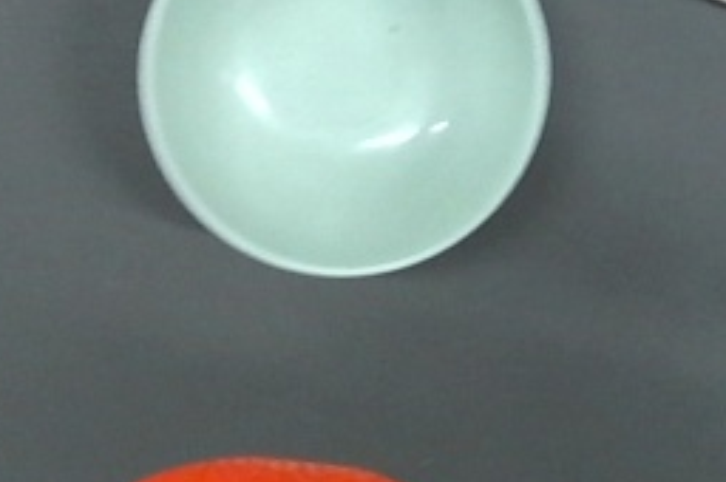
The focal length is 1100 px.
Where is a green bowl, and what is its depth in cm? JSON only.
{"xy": [341, 58], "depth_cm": 41.0}
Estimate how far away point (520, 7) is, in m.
0.36
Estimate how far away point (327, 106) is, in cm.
41.5
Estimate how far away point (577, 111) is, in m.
0.42
